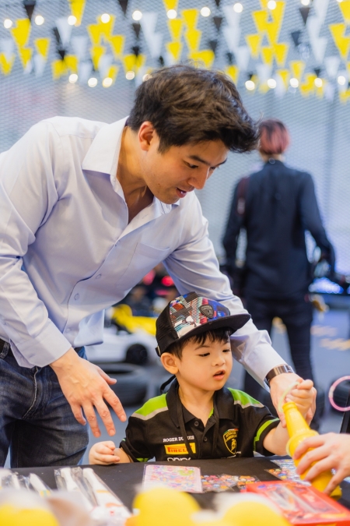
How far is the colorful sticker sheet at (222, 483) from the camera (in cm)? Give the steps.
Edge pixels: (201, 484), (238, 482)
Physical size ≈ 7.8 cm
Size in pixels = sqrt((238 - 201)^2 + (484 - 482)^2) = 37 px
Focal length ≈ 580 px
Distance = focal length * physical size / size in pixels = 580 * 7.8 / 37 = 122.3 cm
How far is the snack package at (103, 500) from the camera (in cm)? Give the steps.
Edge pixels: (91, 468), (120, 525)
Physical size ≈ 11.8 cm
Size in pixels = sqrt((120 - 91)^2 + (525 - 468)^2) = 64 px
Distance = focal length * physical size / size in pixels = 580 * 11.8 / 64 = 106.9 cm
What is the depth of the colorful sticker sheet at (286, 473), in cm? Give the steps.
Edge pixels: (270, 460), (310, 483)
Physical size ≈ 10.7 cm
Size in pixels = sqrt((310 - 270)^2 + (483 - 460)^2) = 46 px
Distance = focal length * physical size / size in pixels = 580 * 10.7 / 46 = 134.9 cm
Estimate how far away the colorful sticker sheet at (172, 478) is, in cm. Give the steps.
Edge pixels: (143, 476), (201, 480)
Physical size ≈ 12.7 cm
Size in pixels = sqrt((201 - 143)^2 + (480 - 476)^2) = 58 px
Distance = focal length * physical size / size in pixels = 580 * 12.7 / 58 = 127.0 cm
